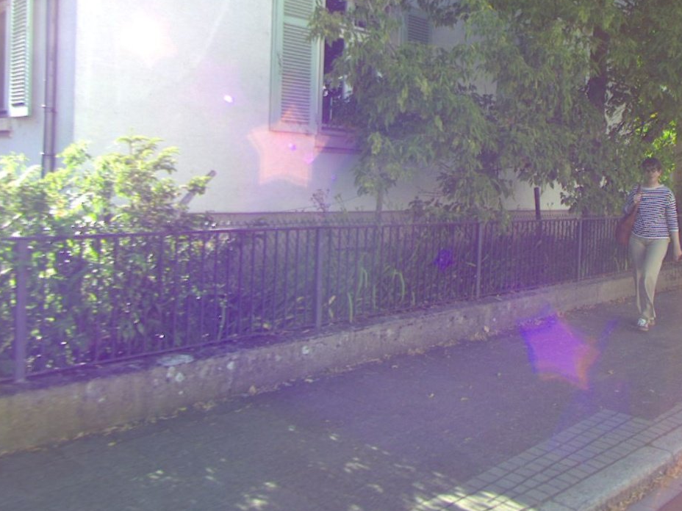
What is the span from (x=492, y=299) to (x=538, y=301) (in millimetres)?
949

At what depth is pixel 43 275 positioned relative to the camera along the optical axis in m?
3.89

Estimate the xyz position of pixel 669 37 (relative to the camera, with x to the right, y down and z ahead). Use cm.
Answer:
(345, -220, 740)

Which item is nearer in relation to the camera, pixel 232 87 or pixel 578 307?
pixel 232 87

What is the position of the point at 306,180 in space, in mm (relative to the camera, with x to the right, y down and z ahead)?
(-398, -838, 8408)

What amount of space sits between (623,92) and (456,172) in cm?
283

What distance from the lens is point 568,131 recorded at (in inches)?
307

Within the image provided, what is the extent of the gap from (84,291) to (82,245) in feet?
0.79

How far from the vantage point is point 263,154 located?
7.94m

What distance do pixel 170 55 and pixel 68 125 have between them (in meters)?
1.20

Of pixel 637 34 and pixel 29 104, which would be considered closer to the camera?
pixel 29 104

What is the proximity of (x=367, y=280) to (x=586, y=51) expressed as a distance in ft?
11.1

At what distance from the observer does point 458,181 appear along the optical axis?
23.1 ft

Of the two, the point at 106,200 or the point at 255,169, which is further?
the point at 255,169

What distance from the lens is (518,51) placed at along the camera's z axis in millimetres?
6493

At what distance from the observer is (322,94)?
1016 centimetres

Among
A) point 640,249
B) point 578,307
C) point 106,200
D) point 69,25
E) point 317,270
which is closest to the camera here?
point 106,200

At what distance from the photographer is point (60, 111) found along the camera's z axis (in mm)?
6685

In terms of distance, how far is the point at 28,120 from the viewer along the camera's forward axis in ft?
23.6

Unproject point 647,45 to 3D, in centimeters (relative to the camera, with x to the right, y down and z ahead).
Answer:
(339, -222, 780)

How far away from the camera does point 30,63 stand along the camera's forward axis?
6.81 meters

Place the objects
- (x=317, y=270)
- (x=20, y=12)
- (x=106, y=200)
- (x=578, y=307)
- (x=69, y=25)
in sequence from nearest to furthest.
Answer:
(x=106, y=200) < (x=317, y=270) < (x=69, y=25) < (x=20, y=12) < (x=578, y=307)

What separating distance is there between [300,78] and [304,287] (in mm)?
3358
